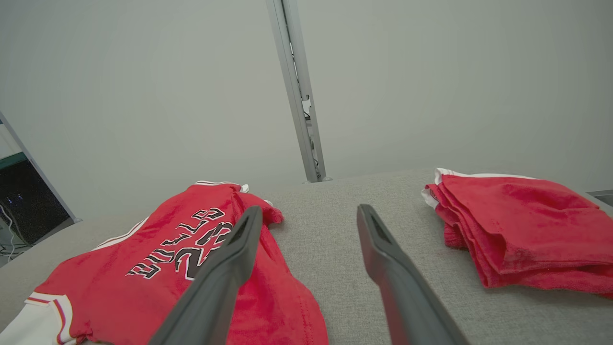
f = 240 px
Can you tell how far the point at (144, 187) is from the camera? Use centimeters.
82.1 centimeters.

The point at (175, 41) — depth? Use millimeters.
Its depth is about 614 millimeters.

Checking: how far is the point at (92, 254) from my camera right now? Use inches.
Approximately 12.9 inches.

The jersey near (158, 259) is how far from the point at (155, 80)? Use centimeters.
About 58.3 centimeters apart.

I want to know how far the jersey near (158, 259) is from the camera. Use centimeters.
Roughly 31.3 centimeters.

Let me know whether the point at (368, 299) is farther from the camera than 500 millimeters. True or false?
False

